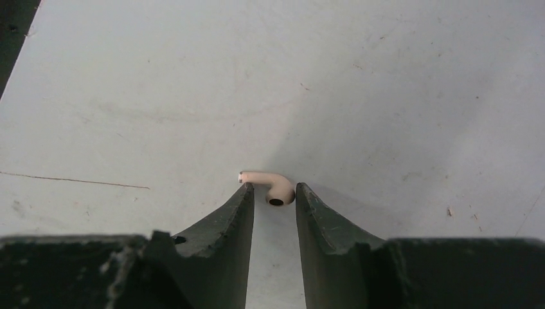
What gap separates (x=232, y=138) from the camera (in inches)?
5.68

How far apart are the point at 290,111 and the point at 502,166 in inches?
5.80

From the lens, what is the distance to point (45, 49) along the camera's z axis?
12.1 centimetres

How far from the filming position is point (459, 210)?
7.11 inches

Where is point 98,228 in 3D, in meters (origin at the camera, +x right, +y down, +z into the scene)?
(-0.092, 0.038, 0.143)

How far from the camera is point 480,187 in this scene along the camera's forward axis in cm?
17.9

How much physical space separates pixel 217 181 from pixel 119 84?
6.6cm

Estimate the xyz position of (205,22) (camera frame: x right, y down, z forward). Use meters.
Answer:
(-0.032, -0.062, 0.130)

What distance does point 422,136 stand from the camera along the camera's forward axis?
16.3 cm

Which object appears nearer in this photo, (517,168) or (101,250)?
(101,250)

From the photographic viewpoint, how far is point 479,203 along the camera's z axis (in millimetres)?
182

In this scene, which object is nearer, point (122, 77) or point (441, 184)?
point (122, 77)

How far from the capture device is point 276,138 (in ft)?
0.486

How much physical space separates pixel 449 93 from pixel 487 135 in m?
0.041

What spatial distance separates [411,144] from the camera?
0.534ft

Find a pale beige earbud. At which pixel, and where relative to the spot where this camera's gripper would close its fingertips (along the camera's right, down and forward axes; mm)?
(281, 185), offset (5, -1, 1)

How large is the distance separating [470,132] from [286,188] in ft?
0.393

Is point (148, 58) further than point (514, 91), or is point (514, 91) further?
point (514, 91)
